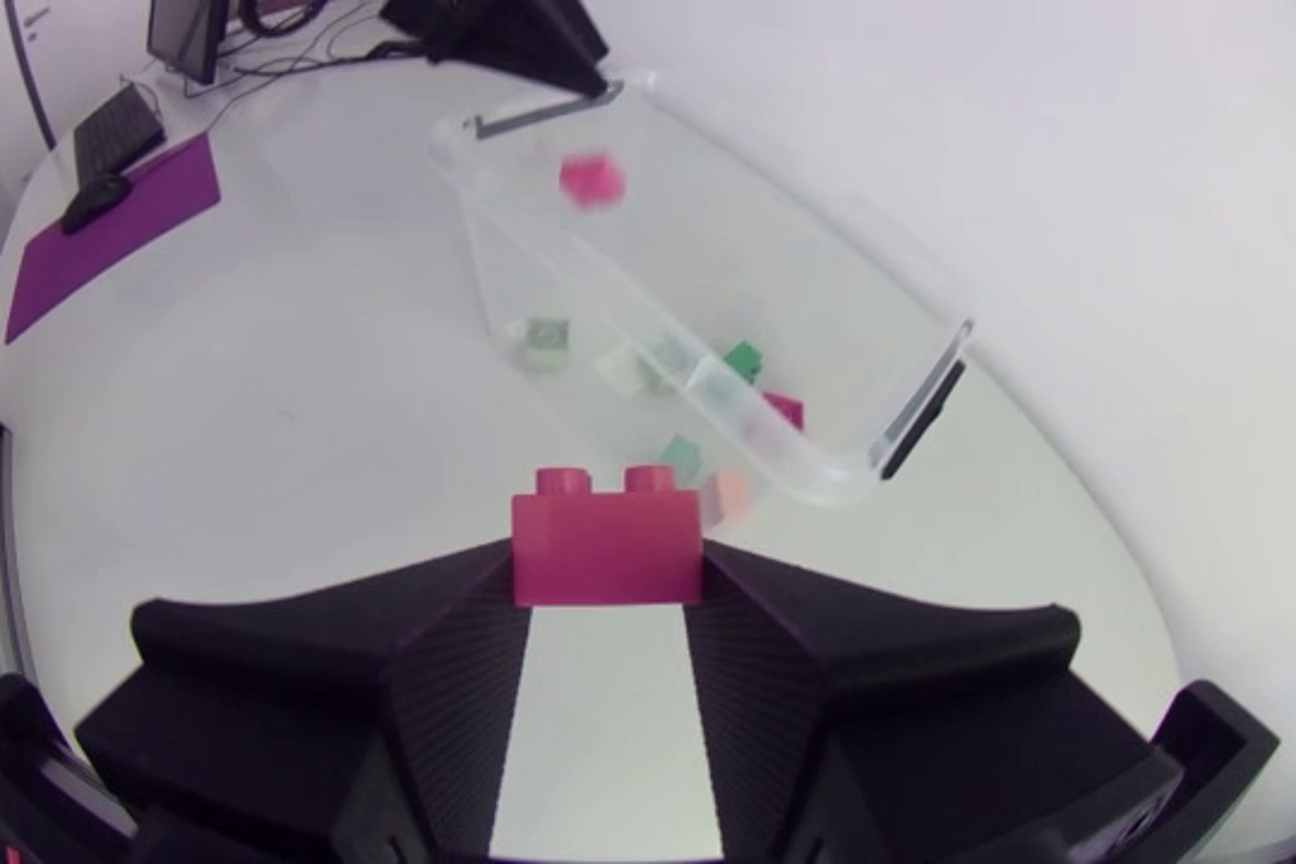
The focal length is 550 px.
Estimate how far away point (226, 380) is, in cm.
35.3
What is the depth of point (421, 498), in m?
0.331
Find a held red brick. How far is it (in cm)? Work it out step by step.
Location: (606, 538)
Edges: (512, 536), (702, 536)
Apparent size = 702 - 512 = 190 px
True size ≈ 3.1 cm
Depth = focal length * true size / apparent size = 550 * 3.1 / 190 = 9.0 cm
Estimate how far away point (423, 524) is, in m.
0.322
